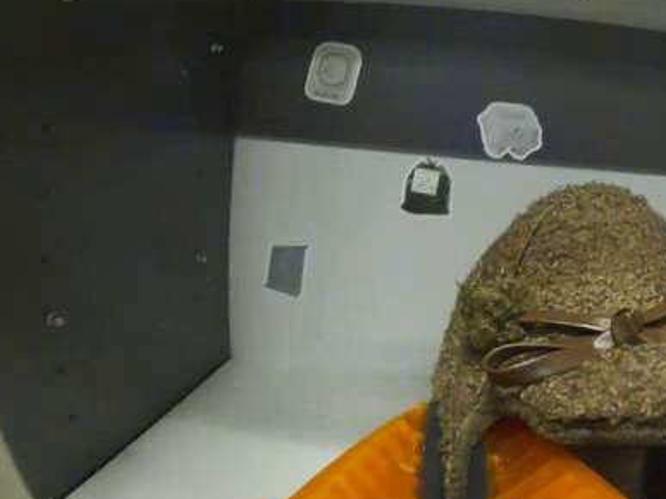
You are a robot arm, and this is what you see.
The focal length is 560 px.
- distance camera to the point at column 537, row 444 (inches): 4.7
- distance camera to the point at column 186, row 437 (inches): 12.7
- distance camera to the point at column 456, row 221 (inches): 14.8
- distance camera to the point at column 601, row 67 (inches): 12.6
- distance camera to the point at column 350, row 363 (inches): 16.8
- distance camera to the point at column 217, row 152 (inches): 14.8
